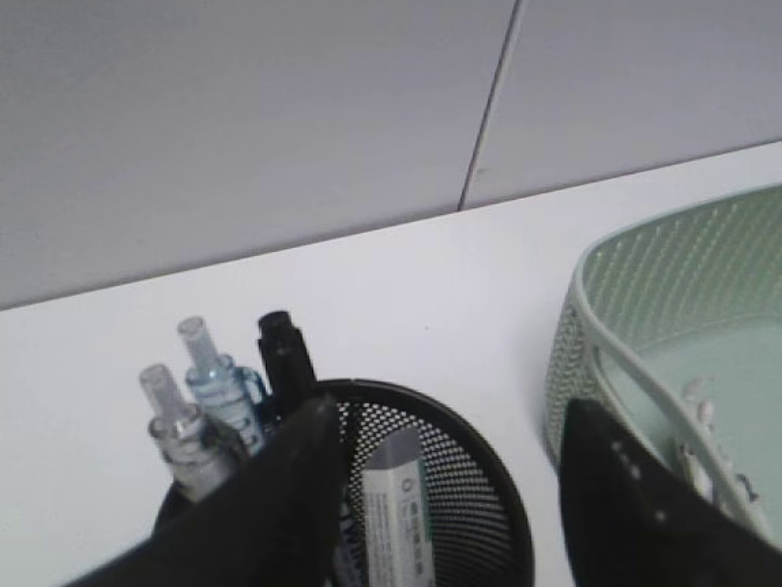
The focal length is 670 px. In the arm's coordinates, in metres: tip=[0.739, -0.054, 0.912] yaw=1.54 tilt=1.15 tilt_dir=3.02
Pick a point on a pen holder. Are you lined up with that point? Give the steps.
Pen holder: at (463, 510)
Where the gripper would land if it went straight down: (396, 564)
Offset right in the picture ≈ 0.016 m
Offset up in the picture ≈ 0.013 m
Picture right, in the arm's axes = (cos(yaw), sin(yaw)) = (cos(1.54), sin(1.54)) = (0.031, 1.000)
Picture up, in the arm's axes = (-sin(yaw), cos(yaw)) = (-1.000, 0.031)
Move = offset right × picture right + offset up × picture up = 0.016 × (0.031, 1.000) + 0.013 × (-1.000, 0.031) = (-0.013, 0.016) m
Target = tip + move = (0.739, -0.054) + (-0.013, 0.016) = (0.726, -0.038) m
Distance to move = √((-0.013)² + 0.016²) = 0.021 m
Lined up (within 0.02 m)? 0.021 ≥ 0.02, so no
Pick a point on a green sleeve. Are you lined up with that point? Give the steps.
Green sleeve: at (402, 523)
Where the gripper would land if it went straight down: (396, 564)
Offset right in the picture ≈ 0.001 m
Offset up in the picture ≈ 0.009 m
Picture right, in the arm's axes = (cos(yaw), sin(yaw)) = (cos(1.54), sin(1.54)) = (0.031, 1.000)
Picture up, in the arm's axes = (-sin(yaw), cos(yaw)) = (-1.000, 0.031)
Move = offset right × picture right + offset up × picture up = 0.001 × (0.031, 1.000) + 0.009 × (-1.000, 0.031) = (-0.009, 0.001) m
Target = tip + move = (0.739, -0.054) + (-0.009, 0.001) = (0.730, -0.053) m
Distance to move = √((-0.009)² + 0.001²) = 0.009 m
Lined up (within 0.02 m)? 0.009 < 0.02, so yes
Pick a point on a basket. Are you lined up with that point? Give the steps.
Basket: at (680, 293)
Where the gripper would land if it went straight down: (396, 564)
Offset right in the picture ≈ 0.132 m
Offset up in the picture ≈ 0.148 m
Picture right, in the arm's axes = (cos(yaw), sin(yaw)) = (cos(1.54), sin(1.54)) = (0.031, 1.000)
Picture up, in the arm's axes = (-sin(yaw), cos(yaw)) = (-1.000, 0.031)
Move = offset right × picture right + offset up × picture up = 0.132 × (0.031, 1.000) + 0.148 × (-1.000, 0.031) = (-0.144, 0.137) m
Target = tip + move = (0.739, -0.054) + (-0.144, 0.137) = (0.595, 0.083) m
Distance to move = √((-0.144)² + 0.137²) = 0.199 m
Lined up (within 0.02 m)? 0.199 ≥ 0.02, so no
